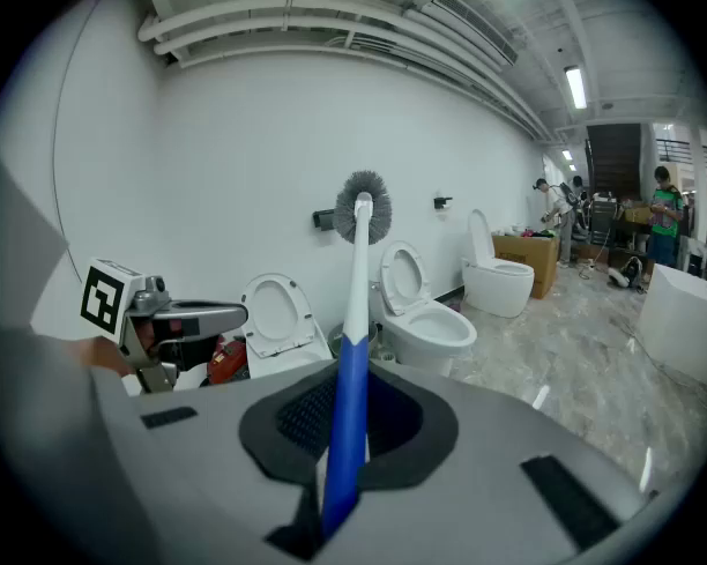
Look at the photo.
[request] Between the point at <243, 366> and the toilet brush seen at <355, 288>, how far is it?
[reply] 112.7 centimeters
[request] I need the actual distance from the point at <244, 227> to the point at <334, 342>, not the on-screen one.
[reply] 101.9 centimeters
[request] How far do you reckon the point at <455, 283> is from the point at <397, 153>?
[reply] 152.0 centimeters
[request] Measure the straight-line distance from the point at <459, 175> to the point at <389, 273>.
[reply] 153.3 centimeters
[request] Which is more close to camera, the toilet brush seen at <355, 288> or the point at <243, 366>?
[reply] the toilet brush seen at <355, 288>
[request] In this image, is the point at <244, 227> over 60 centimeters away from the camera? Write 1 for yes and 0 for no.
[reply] 1
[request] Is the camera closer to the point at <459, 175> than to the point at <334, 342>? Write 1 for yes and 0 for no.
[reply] 0
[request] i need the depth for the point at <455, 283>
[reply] 187.1 centimeters
